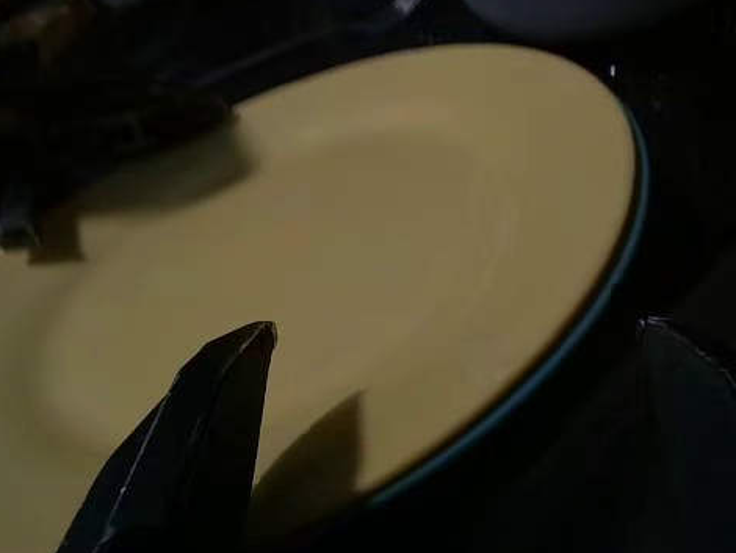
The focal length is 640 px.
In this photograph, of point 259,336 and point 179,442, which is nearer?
point 179,442

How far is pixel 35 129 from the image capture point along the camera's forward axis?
250 mm

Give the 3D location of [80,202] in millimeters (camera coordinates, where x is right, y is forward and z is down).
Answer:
(-112, 253, -29)

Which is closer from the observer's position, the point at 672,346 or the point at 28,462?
the point at 672,346

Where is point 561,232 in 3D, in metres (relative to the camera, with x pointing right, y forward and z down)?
(0.045, 0.145, -0.010)

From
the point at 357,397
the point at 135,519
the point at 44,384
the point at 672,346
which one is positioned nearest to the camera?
the point at 135,519

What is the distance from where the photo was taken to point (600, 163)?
0.502ft

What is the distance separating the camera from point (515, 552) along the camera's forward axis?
0.134 meters

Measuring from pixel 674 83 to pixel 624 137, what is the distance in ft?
0.344

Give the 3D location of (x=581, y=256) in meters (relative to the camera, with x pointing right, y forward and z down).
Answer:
(0.045, 0.132, -0.004)

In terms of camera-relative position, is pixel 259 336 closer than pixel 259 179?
Yes

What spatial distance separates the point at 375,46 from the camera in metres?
0.335

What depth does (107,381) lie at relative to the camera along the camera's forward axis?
179mm

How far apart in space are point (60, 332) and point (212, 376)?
0.132 m

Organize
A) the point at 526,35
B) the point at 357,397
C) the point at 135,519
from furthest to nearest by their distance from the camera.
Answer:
the point at 526,35, the point at 357,397, the point at 135,519

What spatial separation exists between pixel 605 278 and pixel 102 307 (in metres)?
0.153

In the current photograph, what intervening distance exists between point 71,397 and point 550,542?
0.127m

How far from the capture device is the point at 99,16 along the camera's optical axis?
557 mm

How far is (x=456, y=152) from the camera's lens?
197 mm

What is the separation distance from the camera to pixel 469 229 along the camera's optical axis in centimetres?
16.6

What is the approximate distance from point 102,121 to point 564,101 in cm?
17.8

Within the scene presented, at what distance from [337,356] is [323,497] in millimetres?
48

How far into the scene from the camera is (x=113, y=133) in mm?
258
